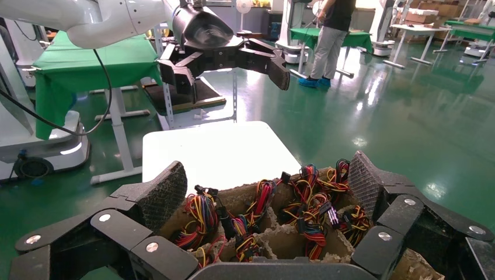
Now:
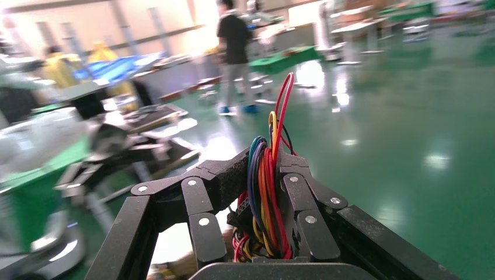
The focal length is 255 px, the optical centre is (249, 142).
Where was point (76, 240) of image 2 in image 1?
[82, 142]
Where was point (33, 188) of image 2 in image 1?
[61, 78]
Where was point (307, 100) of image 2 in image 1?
[339, 87]
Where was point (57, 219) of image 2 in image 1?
[73, 116]
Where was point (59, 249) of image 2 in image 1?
[69, 145]
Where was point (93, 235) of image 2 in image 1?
[98, 144]
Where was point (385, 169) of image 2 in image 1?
hidden
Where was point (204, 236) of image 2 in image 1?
on the gripper
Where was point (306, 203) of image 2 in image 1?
on the gripper
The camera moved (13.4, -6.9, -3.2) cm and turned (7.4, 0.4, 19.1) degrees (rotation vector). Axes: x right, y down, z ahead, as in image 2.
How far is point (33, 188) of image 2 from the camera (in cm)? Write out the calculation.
Match in image 1: (61, 78)
Lens distortion: small
Without the rotation = (61, 78) rotated by (-7.4, -0.4, -19.1) degrees = (55, 176)
Disparity in x = 55 − 33 = 22 px
Pixels from centre = 55 − 249 = -194 px
Depth = (focal length × move right − pixels from centre × move ahead) ÷ disparity = (255 × 13.4 − (-194) × (-3.2)) ÷ 22 = (3417 − 620.8) ÷ 22 = 2796.2 ÷ 22 = 127.1 cm
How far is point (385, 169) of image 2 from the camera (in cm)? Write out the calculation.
Match in image 1: hidden, so can't triangulate
Depth by eye ≈ 186.5 cm
